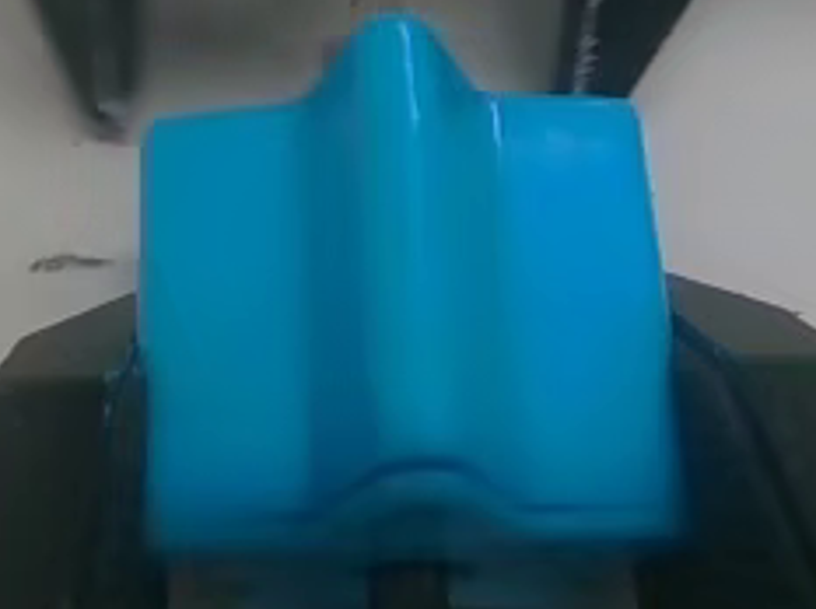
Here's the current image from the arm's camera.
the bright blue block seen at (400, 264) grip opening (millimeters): 30
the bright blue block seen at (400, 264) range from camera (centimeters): 7.5
